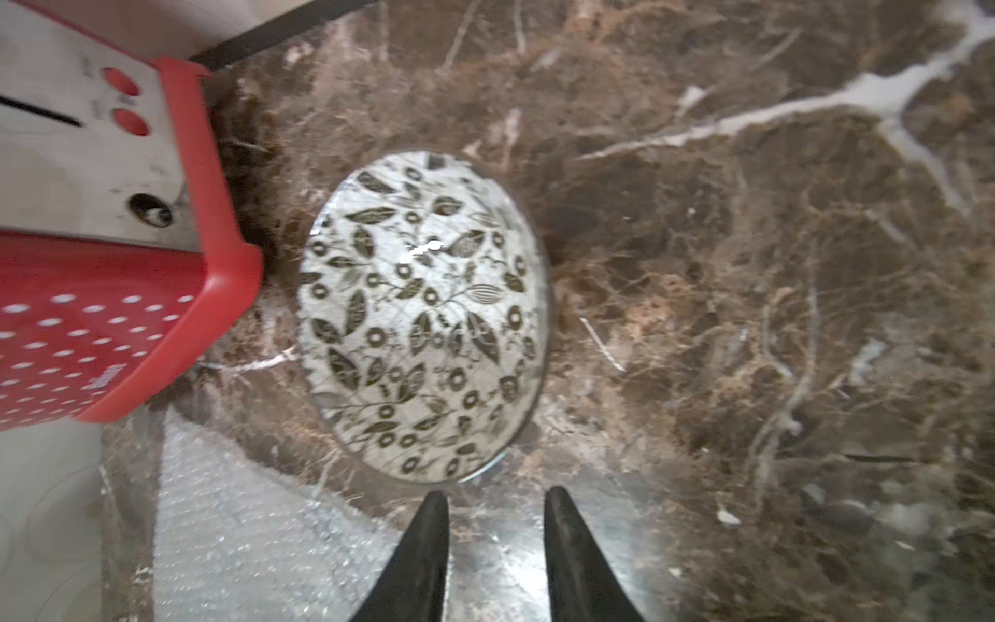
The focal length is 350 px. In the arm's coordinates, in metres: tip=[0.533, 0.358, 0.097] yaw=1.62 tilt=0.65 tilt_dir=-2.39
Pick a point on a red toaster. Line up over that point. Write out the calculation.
Red toaster: at (108, 268)
Spot straight below the gripper: (568, 429)
Offset right in the image ≈ -0.207 m
Offset up in the image ≈ 0.069 m
Image right, in the arm's axes = (cos(yaw), sin(yaw)) = (cos(1.62), sin(1.62)) = (-0.049, 0.999)
Image up, in the arm's axes = (-sin(yaw), cos(yaw)) = (-0.999, -0.049)
Move = offset right × image right + offset up × image up = -0.207 × (-0.049, 0.999) + 0.069 × (-0.999, -0.049) = (-0.059, -0.210) m
New position = tip + move = (0.533, 0.358) + (-0.059, -0.210) = (0.474, 0.148) m
Length of the move = √((-0.059)² + (-0.210)²) = 0.218 m
Lined up already (within 0.02 m)? 0.218 ≥ 0.02, so no
